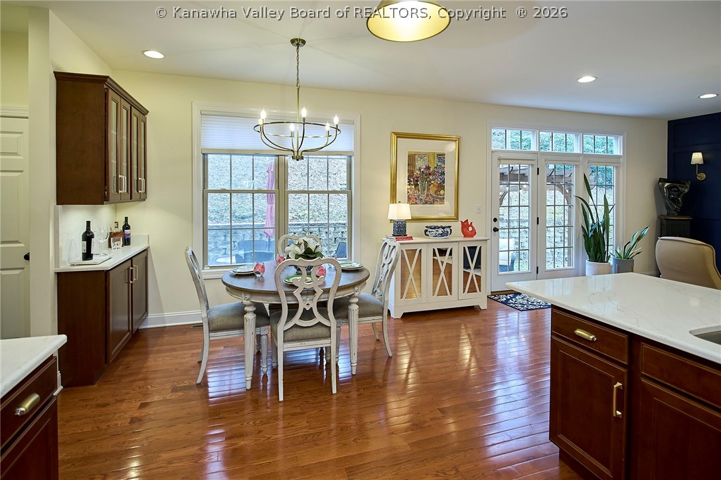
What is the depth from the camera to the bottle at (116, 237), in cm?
351.7
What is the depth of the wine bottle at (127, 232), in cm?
357.0
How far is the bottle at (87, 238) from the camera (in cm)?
275.4
